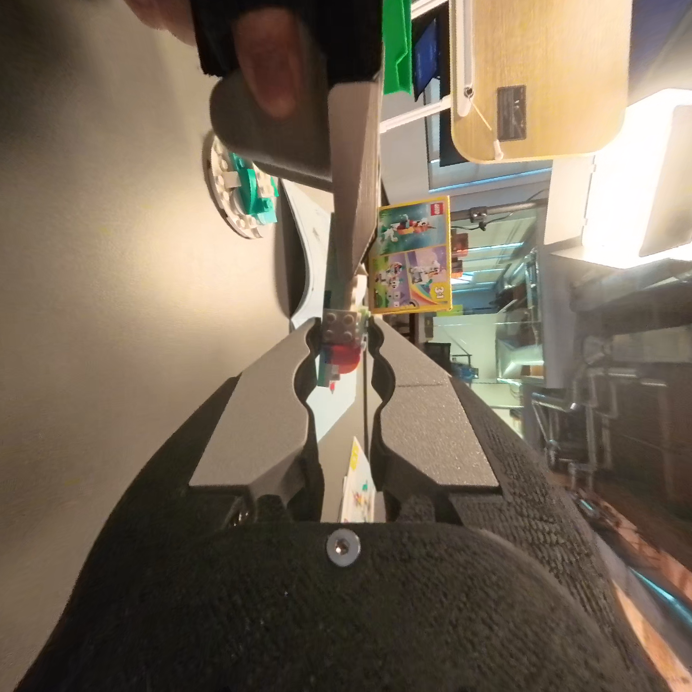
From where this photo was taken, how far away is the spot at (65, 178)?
The spot at (65, 178) is at a depth of 10.0 centimeters.
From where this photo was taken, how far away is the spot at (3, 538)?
The spot at (3, 538) is at a depth of 8.4 centimeters.
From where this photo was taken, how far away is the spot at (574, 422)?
The spot at (574, 422) is at a depth of 447.2 centimeters.
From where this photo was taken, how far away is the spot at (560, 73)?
The spot at (560, 73) is at a depth of 39.8 centimeters.
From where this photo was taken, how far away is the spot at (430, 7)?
The spot at (430, 7) is at a depth of 43.1 centimeters.
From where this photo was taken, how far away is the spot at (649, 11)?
The spot at (649, 11) is at a depth of 118.3 centimeters.
